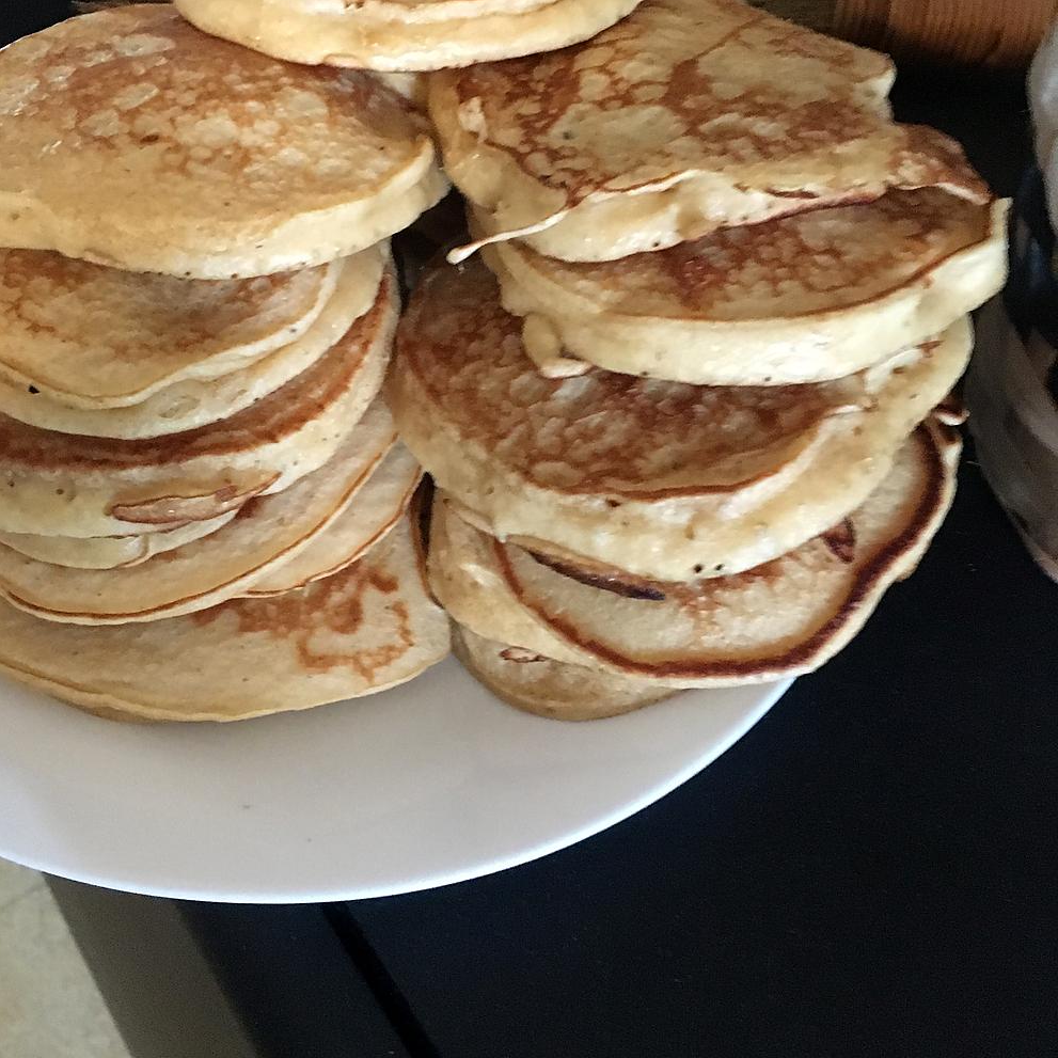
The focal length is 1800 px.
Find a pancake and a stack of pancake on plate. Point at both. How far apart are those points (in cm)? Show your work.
Pancake: pixel (646, 442), depth ≈ 37.5 cm
Stack of pancake on plate: pixel (522, 375), depth ≈ 39.3 cm
Offset in the image plane ≈ 2.8 cm
Depth offset = 39.3 - 37.5 = 1.8 cm
Straight-line distance = sqrt(offset in the image plane^2 + depth offset^2) = sqrt(2.8^2 + 1.8^2) = 3.3 cm
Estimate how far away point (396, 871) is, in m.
0.37
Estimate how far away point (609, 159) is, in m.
0.36
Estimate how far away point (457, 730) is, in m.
0.40
